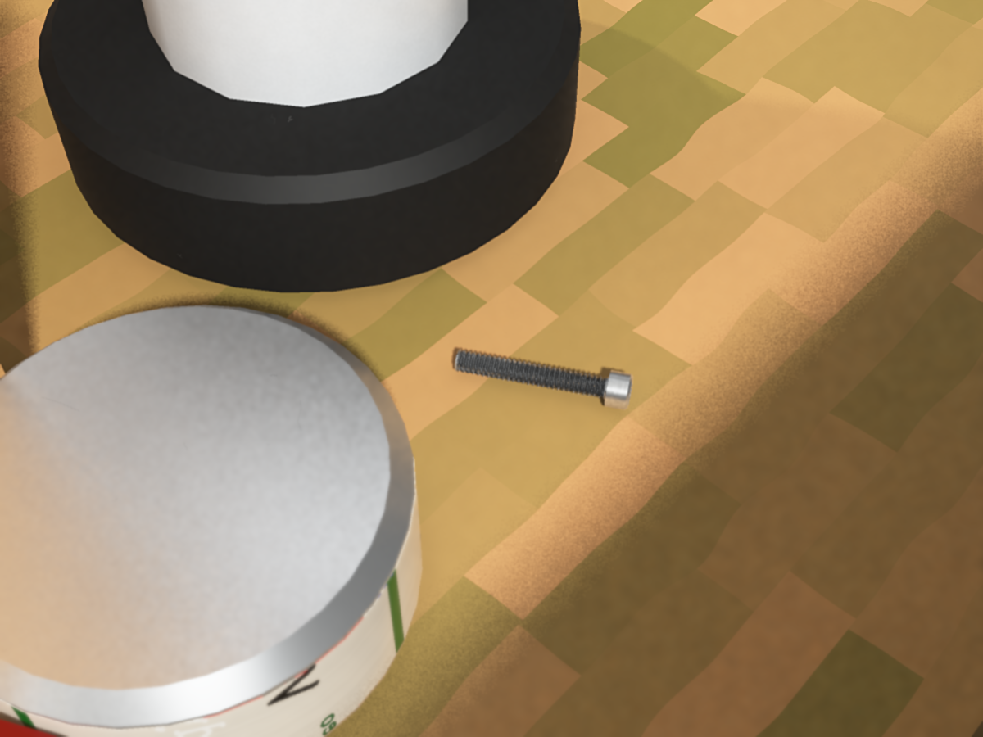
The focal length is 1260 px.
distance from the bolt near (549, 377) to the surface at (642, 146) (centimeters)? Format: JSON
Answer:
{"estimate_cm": 8.3}
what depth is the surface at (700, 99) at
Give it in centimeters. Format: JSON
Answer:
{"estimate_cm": 33.0}
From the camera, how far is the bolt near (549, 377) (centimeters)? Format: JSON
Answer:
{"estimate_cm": 26.4}
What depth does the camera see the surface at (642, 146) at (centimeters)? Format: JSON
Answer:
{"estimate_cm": 31.8}
